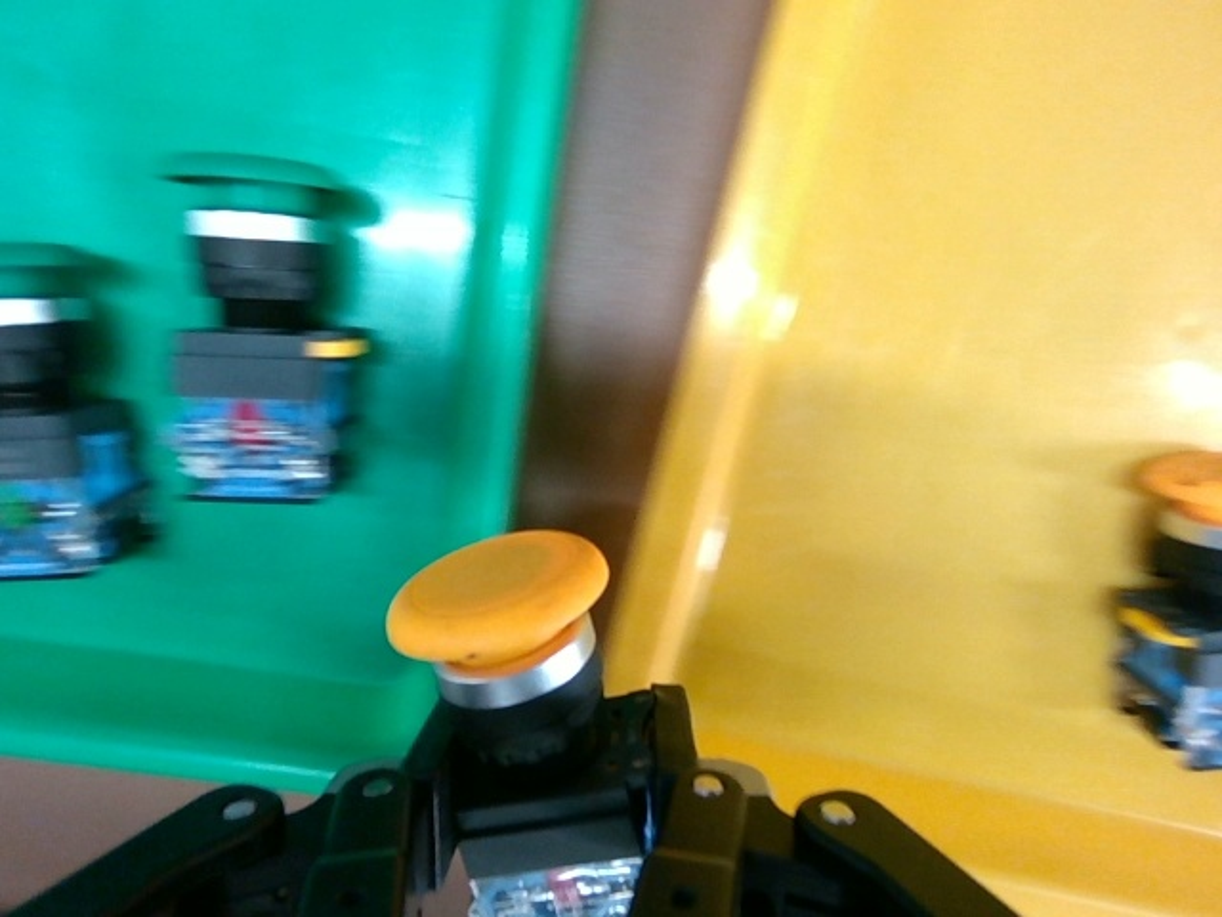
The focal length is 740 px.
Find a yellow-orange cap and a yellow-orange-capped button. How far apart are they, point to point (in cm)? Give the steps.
Yellow-orange cap: pixel (1186, 478), depth: about 19.0 cm
Yellow-orange-capped button: pixel (485, 606), depth: about 12.1 cm
Difference in the image plane: about 17.1 cm
Depth difference = 19.0 - 12.1 = 6.9 cm
Distance = sqrt(difference in the image plane^2 + depth difference^2) = sqrt(17.1^2 + 6.9^2) = 18.4 cm
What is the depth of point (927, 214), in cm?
19.0
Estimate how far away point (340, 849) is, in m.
0.098
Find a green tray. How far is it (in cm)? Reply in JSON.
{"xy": [222, 654], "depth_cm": 20.7}
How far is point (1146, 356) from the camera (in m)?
0.198
